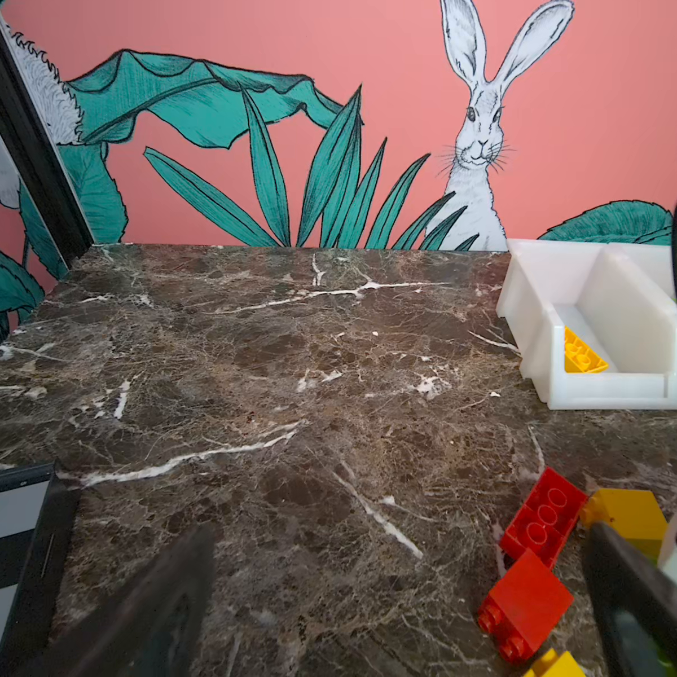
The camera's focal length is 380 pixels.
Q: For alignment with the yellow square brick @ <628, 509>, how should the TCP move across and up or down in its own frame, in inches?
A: Right by 6.1 inches / down by 5.0 inches
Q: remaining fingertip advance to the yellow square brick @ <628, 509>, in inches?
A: 4.4 inches
